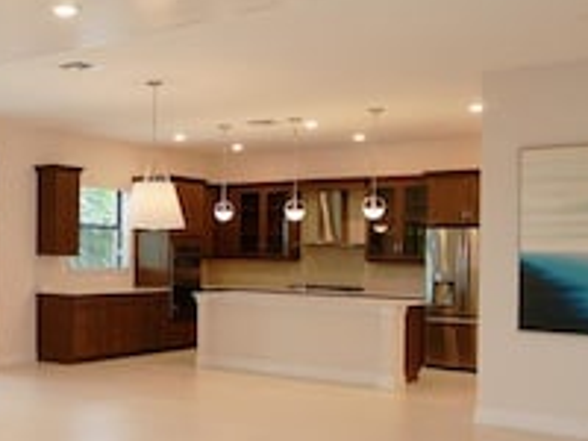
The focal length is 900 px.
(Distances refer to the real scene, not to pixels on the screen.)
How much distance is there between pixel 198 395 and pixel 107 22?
13.2 feet

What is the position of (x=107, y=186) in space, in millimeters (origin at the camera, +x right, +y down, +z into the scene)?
(-2449, -461, 11676)

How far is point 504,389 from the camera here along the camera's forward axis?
7674 mm

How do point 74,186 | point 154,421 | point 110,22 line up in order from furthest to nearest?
point 74,186 > point 154,421 > point 110,22

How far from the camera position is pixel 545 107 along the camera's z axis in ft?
25.0

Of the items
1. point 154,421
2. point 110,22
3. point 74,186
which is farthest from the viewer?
point 74,186

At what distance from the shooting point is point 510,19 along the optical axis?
241 inches

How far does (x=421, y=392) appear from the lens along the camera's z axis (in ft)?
30.7

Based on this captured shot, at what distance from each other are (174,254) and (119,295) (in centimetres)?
162

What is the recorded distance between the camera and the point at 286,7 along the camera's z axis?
559 centimetres

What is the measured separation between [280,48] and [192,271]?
6734 millimetres

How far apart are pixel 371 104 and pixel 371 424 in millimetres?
3230

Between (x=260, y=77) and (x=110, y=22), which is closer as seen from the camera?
(x=110, y=22)

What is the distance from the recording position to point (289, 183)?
508 inches

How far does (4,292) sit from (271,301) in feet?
9.98

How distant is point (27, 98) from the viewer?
8467 mm

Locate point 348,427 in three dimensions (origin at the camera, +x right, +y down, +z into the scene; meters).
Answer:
(0.39, 1.62, 7.20)

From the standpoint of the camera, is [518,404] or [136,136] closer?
[518,404]

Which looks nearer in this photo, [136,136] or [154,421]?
[154,421]

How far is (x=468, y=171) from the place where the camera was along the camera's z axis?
11.3 metres

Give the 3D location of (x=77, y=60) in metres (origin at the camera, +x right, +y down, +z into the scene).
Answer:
(-1.65, -1.23, 6.80)

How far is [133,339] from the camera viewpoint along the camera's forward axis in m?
11.4

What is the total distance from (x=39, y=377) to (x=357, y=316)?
3376 millimetres
